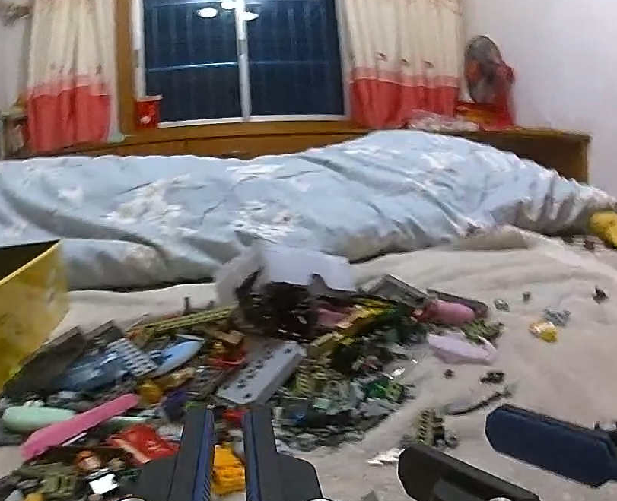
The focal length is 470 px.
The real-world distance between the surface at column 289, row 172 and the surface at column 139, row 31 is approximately 247 centimetres.
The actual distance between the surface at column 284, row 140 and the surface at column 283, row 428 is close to 259 centimetres.
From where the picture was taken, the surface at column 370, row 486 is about 22 centimetres away.
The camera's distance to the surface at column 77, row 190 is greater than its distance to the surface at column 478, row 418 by 56 centimetres.
